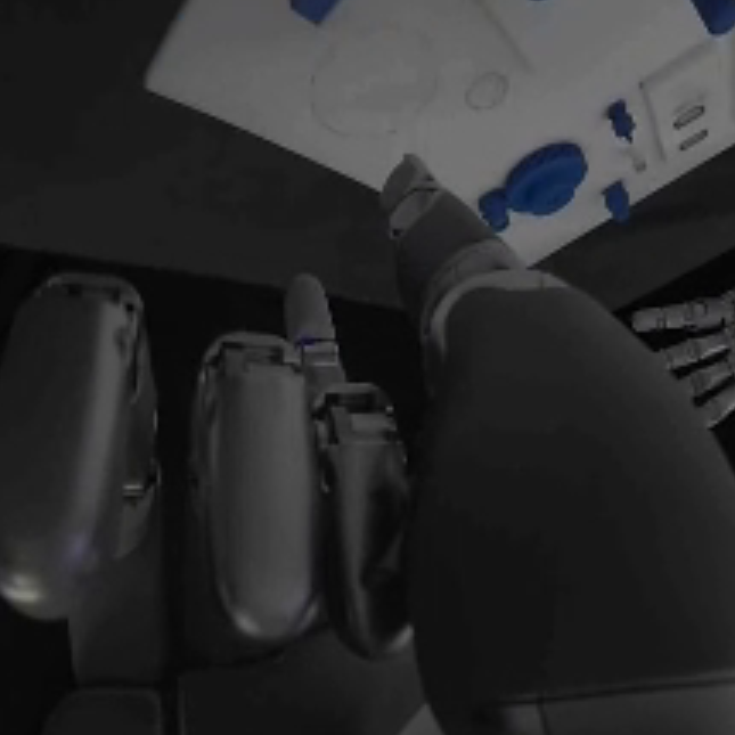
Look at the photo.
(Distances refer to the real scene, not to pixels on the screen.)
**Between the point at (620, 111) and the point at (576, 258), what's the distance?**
235 mm.

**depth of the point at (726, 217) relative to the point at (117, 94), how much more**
296 mm.

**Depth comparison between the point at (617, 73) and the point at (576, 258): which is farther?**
The point at (576, 258).

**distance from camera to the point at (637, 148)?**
295 mm.

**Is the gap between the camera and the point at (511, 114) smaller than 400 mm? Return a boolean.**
True

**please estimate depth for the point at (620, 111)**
244 mm.

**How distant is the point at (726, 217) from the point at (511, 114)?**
451 mm.

